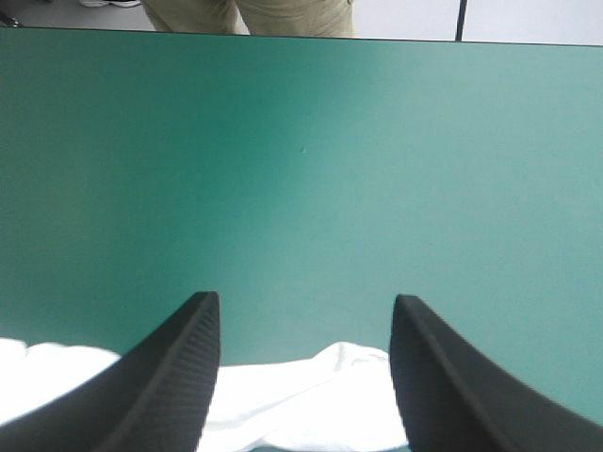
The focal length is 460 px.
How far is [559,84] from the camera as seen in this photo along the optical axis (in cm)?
43.6

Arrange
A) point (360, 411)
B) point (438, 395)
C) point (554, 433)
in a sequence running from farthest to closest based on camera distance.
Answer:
point (360, 411)
point (438, 395)
point (554, 433)

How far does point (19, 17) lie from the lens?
172.7 centimetres

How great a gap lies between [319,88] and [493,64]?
0.551 feet

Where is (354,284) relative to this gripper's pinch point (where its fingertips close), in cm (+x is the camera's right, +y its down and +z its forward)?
(4.1, 3.1, 24.1)

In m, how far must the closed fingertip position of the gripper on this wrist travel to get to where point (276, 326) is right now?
0.239

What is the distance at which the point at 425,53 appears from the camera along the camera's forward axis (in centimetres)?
46.4

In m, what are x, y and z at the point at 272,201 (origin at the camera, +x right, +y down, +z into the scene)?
(-0.024, -0.002, 0.402)

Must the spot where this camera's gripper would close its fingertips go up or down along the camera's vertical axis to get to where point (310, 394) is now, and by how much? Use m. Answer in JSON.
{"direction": "down", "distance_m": 0.100}

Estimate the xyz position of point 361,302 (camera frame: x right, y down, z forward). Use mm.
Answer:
(47, 76, 357)

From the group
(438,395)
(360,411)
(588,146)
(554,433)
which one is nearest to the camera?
(554,433)

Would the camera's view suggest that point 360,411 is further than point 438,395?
Yes

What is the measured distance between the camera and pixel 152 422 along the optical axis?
7.2 cm

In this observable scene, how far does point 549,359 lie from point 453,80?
0.844 ft

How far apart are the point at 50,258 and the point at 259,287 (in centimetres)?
17.9

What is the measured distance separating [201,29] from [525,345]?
857 mm

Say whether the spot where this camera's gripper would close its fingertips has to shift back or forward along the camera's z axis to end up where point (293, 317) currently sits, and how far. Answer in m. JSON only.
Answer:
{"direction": "forward", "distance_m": 0.233}

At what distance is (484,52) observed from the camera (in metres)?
0.460

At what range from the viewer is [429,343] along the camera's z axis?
9.3 cm

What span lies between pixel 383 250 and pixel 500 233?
0.094m

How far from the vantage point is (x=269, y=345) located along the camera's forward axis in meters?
0.347

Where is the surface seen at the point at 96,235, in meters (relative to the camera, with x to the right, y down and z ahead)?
(-0.174, 0.027, 0.399)

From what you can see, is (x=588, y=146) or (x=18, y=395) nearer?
(x=18, y=395)

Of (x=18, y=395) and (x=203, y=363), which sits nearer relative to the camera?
(x=203, y=363)

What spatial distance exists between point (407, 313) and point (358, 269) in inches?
10.43

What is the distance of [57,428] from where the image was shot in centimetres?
6.3

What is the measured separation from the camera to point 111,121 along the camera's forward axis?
45.5cm
